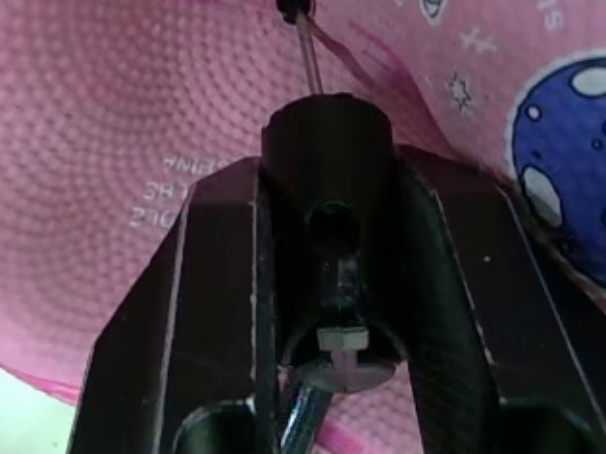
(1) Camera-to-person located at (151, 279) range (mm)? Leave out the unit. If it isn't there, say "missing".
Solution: missing
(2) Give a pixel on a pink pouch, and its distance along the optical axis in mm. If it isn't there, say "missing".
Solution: (22, 58), 89mm
